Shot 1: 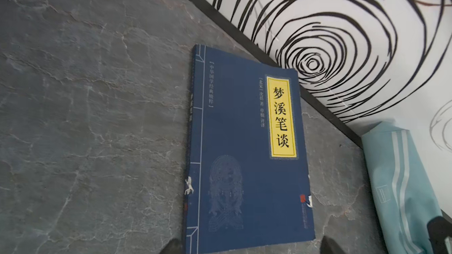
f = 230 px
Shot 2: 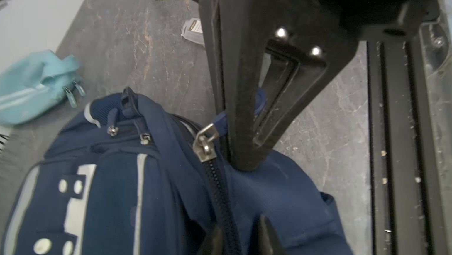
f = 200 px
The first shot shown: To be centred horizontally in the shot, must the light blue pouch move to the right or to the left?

left

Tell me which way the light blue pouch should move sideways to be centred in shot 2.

right

